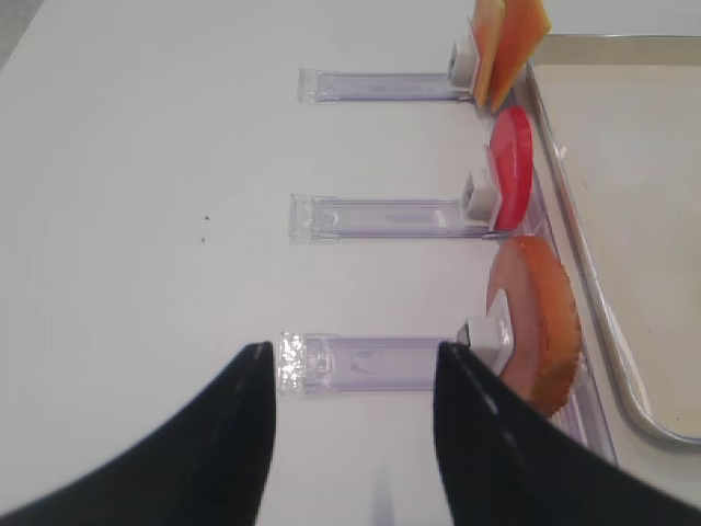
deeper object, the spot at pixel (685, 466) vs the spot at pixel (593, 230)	the spot at pixel (593, 230)
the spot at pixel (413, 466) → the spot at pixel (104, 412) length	7.1 in
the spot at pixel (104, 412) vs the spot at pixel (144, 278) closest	the spot at pixel (104, 412)
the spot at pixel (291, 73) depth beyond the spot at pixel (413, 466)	8.0 in
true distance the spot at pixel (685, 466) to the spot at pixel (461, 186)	8.9 in
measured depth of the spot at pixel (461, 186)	16.4 in
